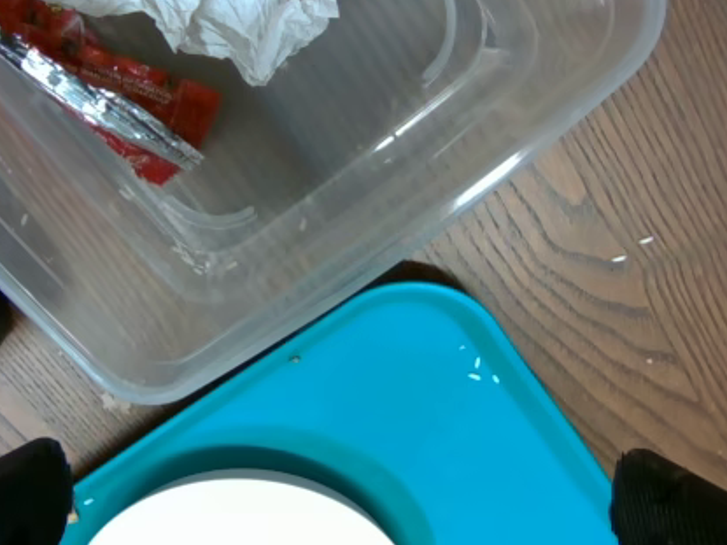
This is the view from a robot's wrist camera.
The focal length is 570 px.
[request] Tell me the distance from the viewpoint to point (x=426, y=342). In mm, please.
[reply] around 279 mm
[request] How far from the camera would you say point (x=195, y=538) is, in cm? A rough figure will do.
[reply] around 29 cm
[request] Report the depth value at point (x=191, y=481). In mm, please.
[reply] around 274 mm
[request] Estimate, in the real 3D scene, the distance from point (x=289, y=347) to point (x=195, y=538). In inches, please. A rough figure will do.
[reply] around 4 in
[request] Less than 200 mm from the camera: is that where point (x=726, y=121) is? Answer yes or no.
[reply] no
